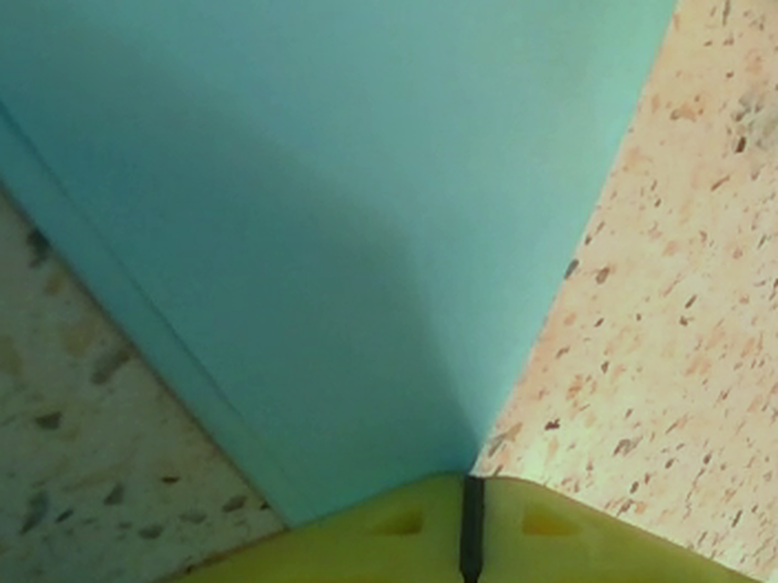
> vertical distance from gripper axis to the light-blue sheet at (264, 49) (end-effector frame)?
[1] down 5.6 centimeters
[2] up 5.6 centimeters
[2] up 5.6 centimeters
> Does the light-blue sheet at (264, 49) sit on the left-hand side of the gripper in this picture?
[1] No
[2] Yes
[2] Yes
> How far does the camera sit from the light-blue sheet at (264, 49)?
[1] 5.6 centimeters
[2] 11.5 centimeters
[1] 5.6 centimeters
